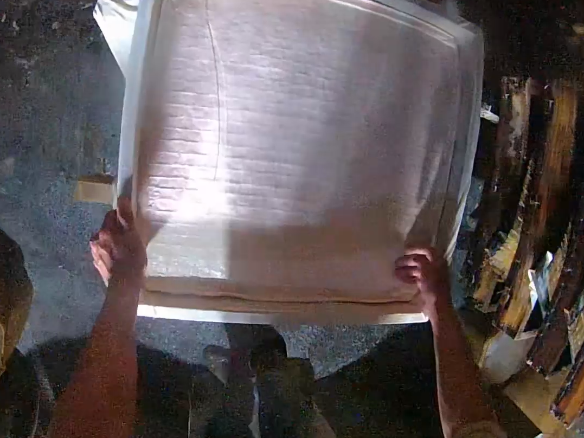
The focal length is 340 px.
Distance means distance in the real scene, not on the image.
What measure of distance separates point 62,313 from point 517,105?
1.56 metres

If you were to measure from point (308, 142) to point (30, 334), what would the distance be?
1298mm

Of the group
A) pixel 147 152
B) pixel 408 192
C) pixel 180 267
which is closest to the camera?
pixel 147 152

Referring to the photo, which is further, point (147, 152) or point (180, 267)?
point (180, 267)

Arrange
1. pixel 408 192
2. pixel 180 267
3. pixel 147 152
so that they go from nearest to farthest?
pixel 147 152 < pixel 180 267 < pixel 408 192

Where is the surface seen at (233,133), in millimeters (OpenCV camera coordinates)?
(-82, -125, 471)

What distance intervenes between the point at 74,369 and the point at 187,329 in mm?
565

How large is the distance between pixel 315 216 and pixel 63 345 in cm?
117.3

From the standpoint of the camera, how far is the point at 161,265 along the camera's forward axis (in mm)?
491

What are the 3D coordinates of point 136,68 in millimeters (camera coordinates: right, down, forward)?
(-196, -200, 371)

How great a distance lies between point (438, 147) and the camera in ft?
1.81

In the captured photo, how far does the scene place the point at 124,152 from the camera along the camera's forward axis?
1.299ft

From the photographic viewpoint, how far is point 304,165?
513mm

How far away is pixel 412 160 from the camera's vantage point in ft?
1.80

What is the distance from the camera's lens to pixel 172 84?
0.42 metres

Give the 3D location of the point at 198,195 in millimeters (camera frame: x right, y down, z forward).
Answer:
(-138, -36, 481)

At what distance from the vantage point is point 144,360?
1.12m

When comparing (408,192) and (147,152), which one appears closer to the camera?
(147,152)

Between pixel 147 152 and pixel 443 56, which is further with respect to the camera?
pixel 443 56

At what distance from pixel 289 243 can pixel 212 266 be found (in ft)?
0.42

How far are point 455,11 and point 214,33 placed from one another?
412mm

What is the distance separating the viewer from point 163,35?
0.40m

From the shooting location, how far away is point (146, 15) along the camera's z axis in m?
0.35
